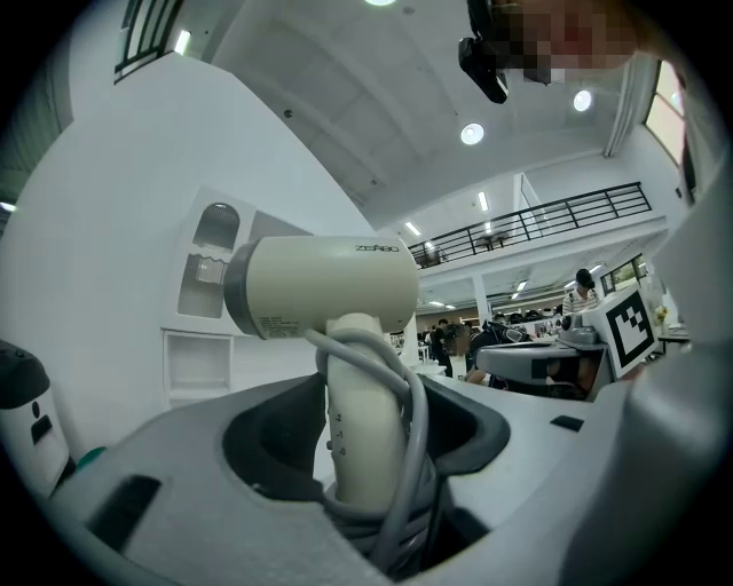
Question: closest to cam between the surface at (448, 411) and the surface at (454, 185)?
Answer: the surface at (448, 411)

Question: 20 feet — is the surface at (443, 171) closer than that to the camera? (Y/N)
Answer: Y

Question: Calculate the distance from the surface at (402, 161) to the surface at (275, 204). Report lengths in feet. Say it as you would aloud.
Answer: fifteen feet

Question: The surface at (373, 212) — depth? Report lengths in feet. Say it as you would aloud.
Answer: eighteen feet

Question: Which is at less depth: the surface at (454, 270) or the surface at (275, 204)?
Answer: the surface at (275, 204)

Question: Estimate the real-world distance between the surface at (454, 270) and the surface at (454, 185). Report lengths in feet. Say it as you would aloud.
Answer: eight feet

